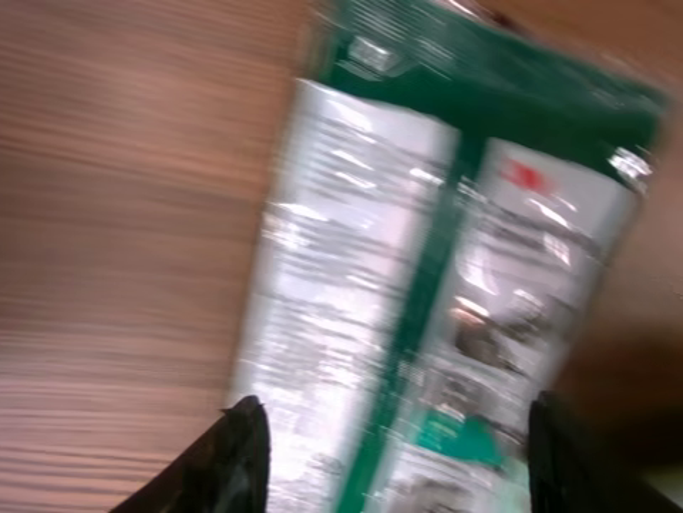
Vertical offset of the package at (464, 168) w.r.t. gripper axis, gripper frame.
About 0.9 in up.

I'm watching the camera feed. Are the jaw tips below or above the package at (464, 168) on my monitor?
In the photo, the jaw tips are below the package at (464, 168).

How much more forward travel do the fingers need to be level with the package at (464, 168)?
4.4 in more.

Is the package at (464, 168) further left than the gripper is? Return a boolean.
False

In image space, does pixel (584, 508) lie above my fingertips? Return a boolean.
False.

